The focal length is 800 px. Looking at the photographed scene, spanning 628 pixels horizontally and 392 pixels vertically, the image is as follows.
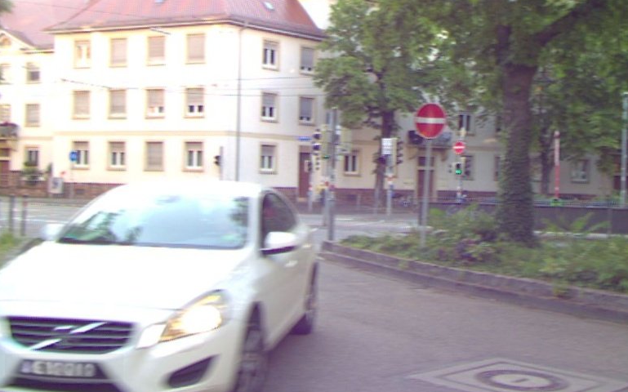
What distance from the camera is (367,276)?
1251 cm

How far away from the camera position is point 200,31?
152ft

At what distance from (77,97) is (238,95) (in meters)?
10.8

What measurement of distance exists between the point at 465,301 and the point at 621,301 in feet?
6.08

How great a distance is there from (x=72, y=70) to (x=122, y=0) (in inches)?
205

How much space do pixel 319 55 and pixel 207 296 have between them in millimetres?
40716

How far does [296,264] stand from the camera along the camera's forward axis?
722 cm

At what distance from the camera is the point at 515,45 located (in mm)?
13639

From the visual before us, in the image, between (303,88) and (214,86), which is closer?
(214,86)

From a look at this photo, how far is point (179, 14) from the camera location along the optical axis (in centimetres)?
4607

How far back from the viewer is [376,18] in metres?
17.3

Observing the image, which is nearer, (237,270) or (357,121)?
(237,270)

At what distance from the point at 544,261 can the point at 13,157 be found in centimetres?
5432

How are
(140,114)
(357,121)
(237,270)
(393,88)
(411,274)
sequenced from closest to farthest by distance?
(237,270) < (411,274) < (393,88) < (140,114) < (357,121)

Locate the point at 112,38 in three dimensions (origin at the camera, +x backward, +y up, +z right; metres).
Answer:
(-48.77, 9.19, -12.29)

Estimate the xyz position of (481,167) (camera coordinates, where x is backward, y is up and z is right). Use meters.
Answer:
(-57.36, 2.00, 11.96)

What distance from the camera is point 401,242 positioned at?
14.5m

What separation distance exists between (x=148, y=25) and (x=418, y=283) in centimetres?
3913

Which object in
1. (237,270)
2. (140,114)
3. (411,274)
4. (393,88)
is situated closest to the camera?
(237,270)

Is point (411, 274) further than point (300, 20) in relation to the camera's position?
No

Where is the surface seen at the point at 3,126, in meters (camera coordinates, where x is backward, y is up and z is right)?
(-58.79, 4.88, -22.70)

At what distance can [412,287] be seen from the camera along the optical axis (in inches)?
443

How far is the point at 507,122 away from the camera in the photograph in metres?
14.4
